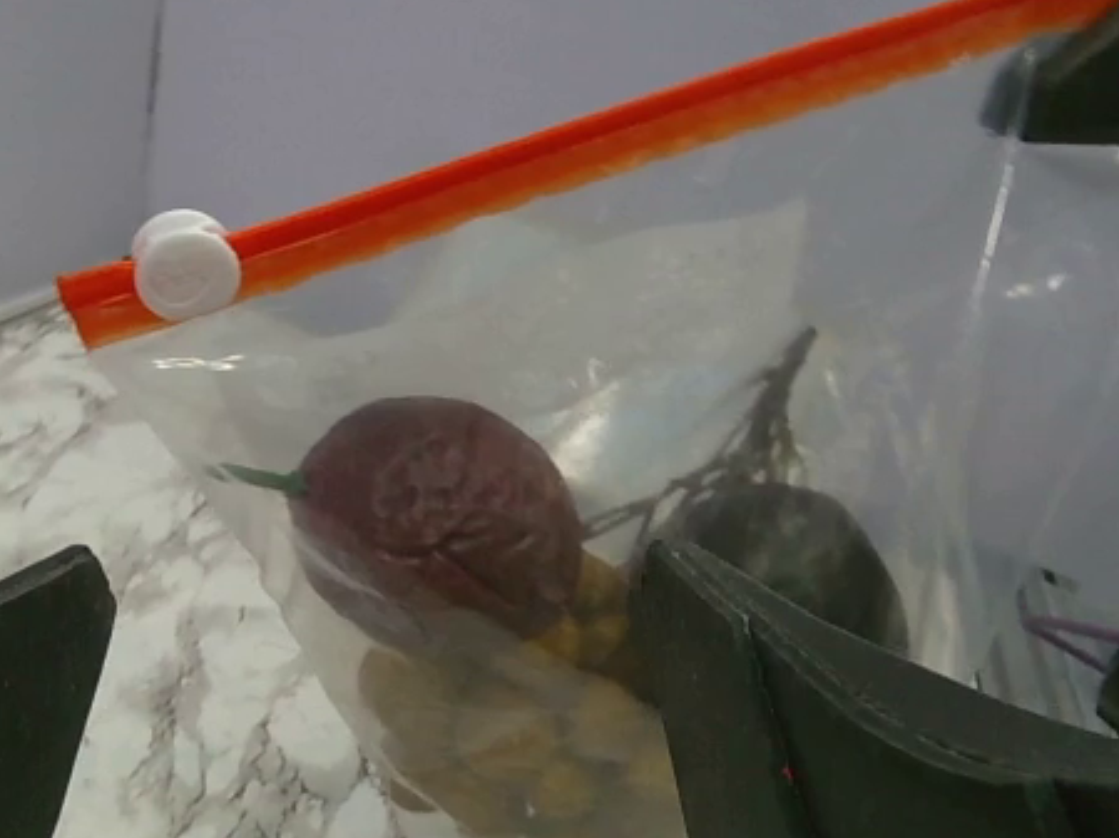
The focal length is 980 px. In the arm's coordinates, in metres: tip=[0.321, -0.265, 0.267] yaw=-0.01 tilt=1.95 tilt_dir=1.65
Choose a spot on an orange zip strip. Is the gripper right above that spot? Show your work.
Orange zip strip: at (826, 70)
Going straight down, the gripper lands: below the picture
Gap right in the picture ≈ 0.065 m
Gap up in the picture ≈ 0.065 m
Picture right, in the arm's axes = (cos(yaw), sin(yaw)) = (cos(-0.01), sin(-0.01)) = (1.000, -0.010)
Picture up, in the arm's axes = (-sin(yaw), cos(yaw)) = (0.010, 1.000)
Move = gap right × picture right + gap up × picture up = 0.065 × (1.000, -0.010) + 0.065 × (0.010, 1.000) = (0.066, 0.064) m
New position = tip + move = (0.321, -0.265) + (0.066, 0.064) = (0.387, -0.201) m
Distance to move = √(0.066² + 0.064²) = 0.092 m
Lined up (within 0.02 m)? 0.092 ≥ 0.02, so no
